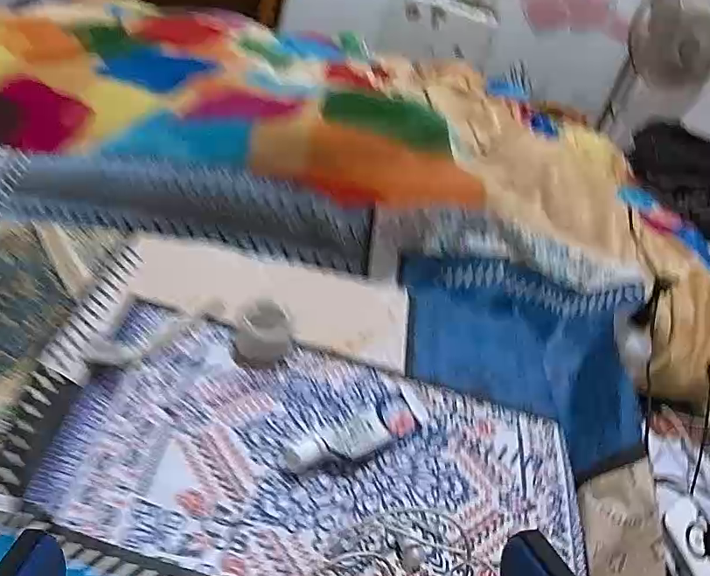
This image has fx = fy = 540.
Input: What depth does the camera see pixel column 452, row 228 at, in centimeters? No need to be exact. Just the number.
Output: 50
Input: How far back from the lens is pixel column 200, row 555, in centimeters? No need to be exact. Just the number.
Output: 22
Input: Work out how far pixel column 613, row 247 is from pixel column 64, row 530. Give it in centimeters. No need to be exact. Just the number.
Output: 63
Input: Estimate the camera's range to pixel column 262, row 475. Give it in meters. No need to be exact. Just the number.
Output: 0.27
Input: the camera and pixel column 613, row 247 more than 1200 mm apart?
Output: no
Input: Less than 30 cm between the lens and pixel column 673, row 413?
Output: no
